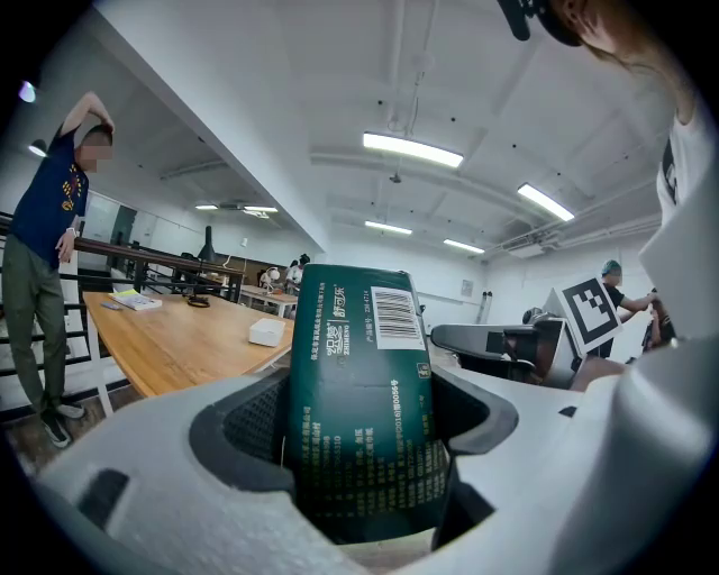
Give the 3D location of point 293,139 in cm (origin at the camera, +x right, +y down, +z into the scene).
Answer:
(-103.1, -233.4, 209.7)

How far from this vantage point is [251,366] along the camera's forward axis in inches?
18.03

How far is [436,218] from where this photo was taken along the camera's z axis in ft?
13.976

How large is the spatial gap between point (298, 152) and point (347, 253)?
137.85 inches

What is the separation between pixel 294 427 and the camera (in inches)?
2.81

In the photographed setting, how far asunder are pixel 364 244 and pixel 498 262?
4.721 meters

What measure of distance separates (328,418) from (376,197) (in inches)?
179.40

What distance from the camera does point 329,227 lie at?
5.293 metres

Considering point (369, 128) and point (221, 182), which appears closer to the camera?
point (369, 128)

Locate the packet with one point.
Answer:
[363,392]

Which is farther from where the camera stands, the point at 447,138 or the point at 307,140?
the point at 307,140

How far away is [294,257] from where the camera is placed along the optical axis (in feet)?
18.452

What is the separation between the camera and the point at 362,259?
5576 mm

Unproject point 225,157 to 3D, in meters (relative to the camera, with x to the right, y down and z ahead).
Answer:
(-1.404, -1.361, 1.249)

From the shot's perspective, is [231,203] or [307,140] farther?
[231,203]

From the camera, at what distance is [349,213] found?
4.753m

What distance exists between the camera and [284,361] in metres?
2.009

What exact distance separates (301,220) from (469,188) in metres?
3.432
